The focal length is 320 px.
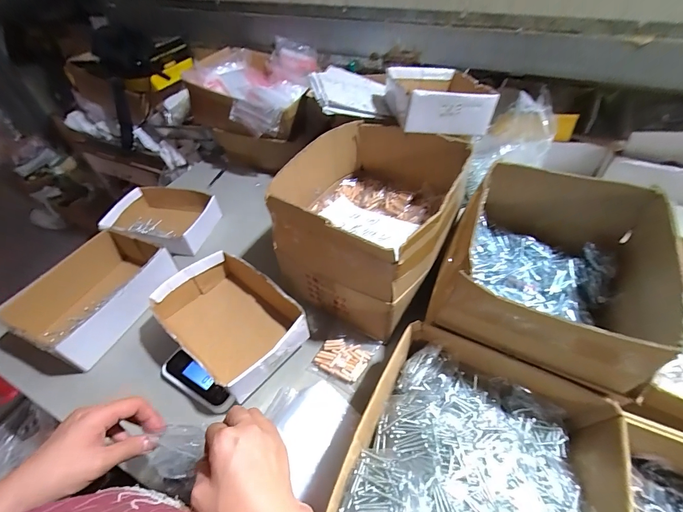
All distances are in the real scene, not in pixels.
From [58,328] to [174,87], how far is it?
0.81 m

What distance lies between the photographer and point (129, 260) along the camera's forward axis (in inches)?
29.77

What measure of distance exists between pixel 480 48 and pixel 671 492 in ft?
2.92

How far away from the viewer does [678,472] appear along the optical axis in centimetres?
42.0

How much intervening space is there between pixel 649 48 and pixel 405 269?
2.330 ft

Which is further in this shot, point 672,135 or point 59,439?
point 672,135

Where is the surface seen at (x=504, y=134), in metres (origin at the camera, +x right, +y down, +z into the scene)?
(0.408, -0.303, 0.827)

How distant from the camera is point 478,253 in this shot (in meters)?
0.63

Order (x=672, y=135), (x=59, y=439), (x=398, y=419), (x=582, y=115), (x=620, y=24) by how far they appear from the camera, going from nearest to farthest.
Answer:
1. (x=59, y=439)
2. (x=398, y=419)
3. (x=620, y=24)
4. (x=672, y=135)
5. (x=582, y=115)

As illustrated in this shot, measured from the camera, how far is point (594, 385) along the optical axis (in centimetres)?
40.9

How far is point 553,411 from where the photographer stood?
0.45 m

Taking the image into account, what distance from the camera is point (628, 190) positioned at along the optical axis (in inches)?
19.97

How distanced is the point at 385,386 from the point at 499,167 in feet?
1.35

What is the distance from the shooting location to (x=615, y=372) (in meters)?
0.38

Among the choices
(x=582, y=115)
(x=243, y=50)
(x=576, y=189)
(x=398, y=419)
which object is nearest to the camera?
(x=398, y=419)

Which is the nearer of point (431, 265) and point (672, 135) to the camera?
point (431, 265)

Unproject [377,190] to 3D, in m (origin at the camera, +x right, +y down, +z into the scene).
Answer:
(0.083, -0.149, 0.749)

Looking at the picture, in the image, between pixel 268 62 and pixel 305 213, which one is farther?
pixel 268 62

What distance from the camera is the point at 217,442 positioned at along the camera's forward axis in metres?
0.30

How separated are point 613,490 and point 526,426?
0.10 metres

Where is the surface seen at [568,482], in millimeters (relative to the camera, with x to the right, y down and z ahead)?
(273, 273, 391)

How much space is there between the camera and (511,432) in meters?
0.42

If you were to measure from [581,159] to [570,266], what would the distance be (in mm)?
418
